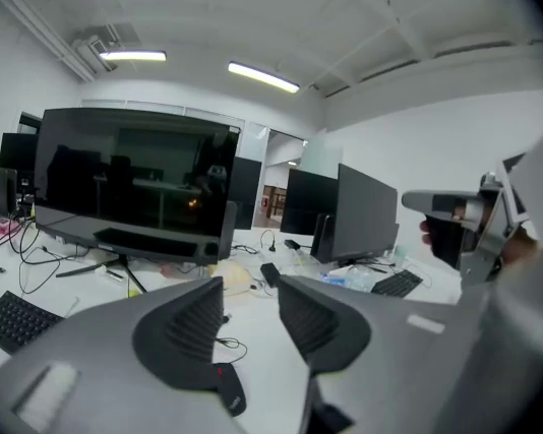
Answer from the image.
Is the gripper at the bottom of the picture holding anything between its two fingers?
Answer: No, there is nothing held between its fingers.
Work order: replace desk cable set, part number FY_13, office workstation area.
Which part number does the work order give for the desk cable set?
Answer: FY_13
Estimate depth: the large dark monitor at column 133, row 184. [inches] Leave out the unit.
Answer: 10.4
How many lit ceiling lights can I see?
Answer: There are two lit ceiling lights.
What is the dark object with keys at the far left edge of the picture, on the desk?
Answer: It is a black computer keyboard.
